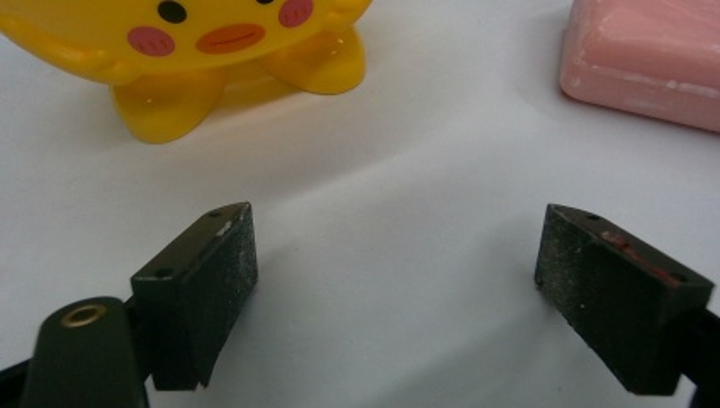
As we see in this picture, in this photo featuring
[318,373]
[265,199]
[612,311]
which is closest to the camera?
[612,311]

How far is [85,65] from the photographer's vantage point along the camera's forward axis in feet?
0.293

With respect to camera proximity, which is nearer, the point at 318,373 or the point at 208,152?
the point at 318,373

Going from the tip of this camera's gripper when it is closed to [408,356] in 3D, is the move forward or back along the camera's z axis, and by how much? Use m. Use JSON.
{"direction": "back", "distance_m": 0.020}

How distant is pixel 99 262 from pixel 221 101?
0.066 m

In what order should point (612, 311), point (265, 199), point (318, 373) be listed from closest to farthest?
point (612, 311), point (318, 373), point (265, 199)

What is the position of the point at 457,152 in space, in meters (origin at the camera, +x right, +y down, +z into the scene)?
(0.032, -0.017, 0.123)

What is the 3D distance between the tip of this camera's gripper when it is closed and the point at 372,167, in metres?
0.021

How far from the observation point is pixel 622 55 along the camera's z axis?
0.369ft

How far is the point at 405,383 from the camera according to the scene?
0.090 metres

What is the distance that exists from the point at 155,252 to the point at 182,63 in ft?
0.173

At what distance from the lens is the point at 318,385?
90mm

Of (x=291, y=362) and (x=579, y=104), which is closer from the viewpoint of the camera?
(x=291, y=362)

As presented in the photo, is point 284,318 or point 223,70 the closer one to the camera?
point 284,318

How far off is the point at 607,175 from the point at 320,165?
0.305 ft

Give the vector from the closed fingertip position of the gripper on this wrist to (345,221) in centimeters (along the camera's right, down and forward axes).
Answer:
(-1.4, -0.2, -0.3)

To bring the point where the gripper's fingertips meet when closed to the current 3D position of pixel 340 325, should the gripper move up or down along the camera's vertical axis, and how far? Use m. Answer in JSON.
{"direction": "down", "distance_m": 0.024}

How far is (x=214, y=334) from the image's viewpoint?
7.0 cm

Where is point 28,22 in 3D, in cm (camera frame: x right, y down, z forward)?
(-7.3, -4.0, 8.1)

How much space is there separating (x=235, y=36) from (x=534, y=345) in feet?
0.358

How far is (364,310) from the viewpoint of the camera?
0.099 metres

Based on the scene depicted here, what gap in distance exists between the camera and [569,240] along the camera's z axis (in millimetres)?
78

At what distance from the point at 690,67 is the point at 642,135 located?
2.4cm

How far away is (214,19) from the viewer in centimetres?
8.6

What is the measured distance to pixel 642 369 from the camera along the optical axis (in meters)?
0.063

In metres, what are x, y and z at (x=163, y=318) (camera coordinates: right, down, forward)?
(-0.033, 0.019, 0.061)

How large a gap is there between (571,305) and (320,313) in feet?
0.196
